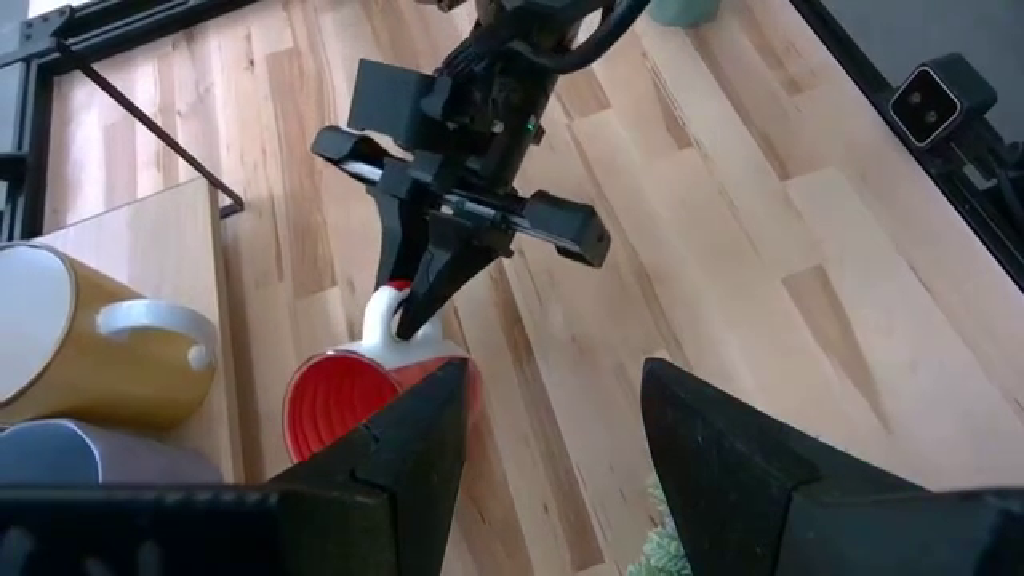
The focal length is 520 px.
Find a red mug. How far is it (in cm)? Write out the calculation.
Position in the image: (349, 381)
Opposite edges: (290, 386), (458, 346)
Size in pixels = sqrt((458 - 290)^2 + (386 - 346)^2) = 173 px
True size ≈ 9.8 cm
Distance from the camera = focal length * true size / size in pixels = 520 * 9.8 / 173 = 29.5 cm
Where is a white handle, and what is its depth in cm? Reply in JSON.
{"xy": [133, 314], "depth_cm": 25.9}
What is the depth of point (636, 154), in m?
0.42
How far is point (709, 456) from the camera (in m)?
0.08
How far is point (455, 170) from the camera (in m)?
0.27
